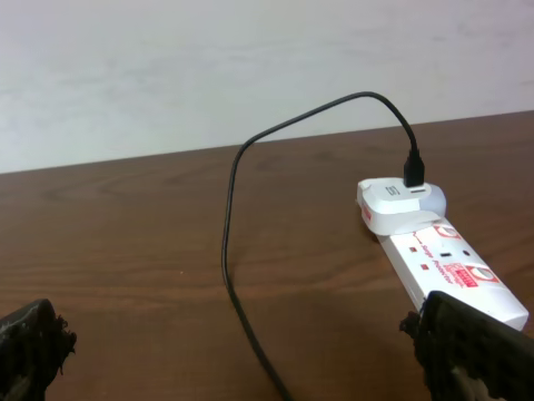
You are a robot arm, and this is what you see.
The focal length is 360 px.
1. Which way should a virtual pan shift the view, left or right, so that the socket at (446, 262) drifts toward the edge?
left
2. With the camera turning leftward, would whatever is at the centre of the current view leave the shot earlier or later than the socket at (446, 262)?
later
